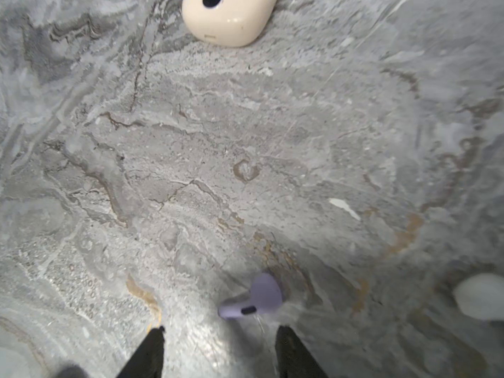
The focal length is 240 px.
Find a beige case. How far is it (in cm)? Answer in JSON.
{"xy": [229, 24], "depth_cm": 12.5}
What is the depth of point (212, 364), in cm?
12.0
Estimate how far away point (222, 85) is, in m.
0.143
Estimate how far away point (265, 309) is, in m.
0.105
